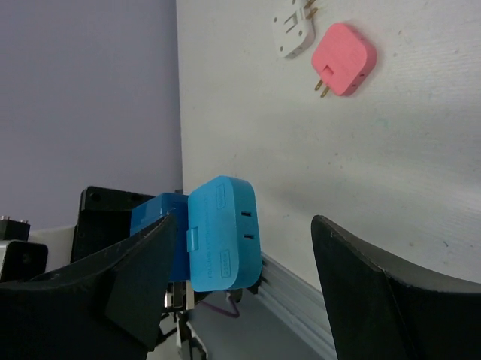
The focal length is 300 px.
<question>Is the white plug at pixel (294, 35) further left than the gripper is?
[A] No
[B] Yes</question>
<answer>A</answer>
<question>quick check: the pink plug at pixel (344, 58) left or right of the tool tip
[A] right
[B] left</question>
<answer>A</answer>
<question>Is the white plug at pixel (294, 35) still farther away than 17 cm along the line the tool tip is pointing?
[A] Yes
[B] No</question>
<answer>A</answer>
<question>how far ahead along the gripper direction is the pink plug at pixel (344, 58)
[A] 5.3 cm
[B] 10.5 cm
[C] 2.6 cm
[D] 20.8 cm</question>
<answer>D</answer>
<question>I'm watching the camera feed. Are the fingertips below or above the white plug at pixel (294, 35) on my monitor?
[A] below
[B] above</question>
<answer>A</answer>
